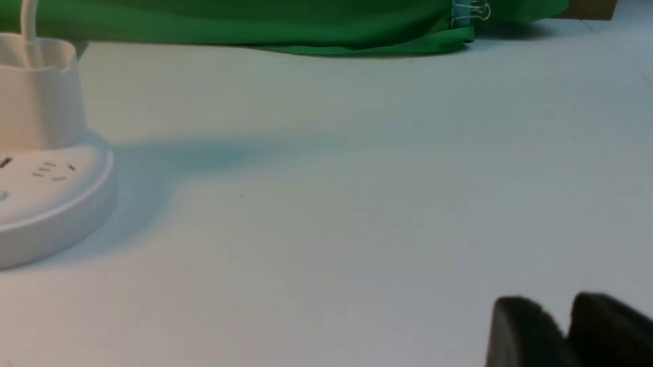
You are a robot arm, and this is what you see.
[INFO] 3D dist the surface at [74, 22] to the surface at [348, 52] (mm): 274
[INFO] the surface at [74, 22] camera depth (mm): 617
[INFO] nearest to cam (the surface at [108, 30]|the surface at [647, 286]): surface at [647, 286]
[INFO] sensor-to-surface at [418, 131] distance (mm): 502
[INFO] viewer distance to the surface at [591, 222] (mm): 406
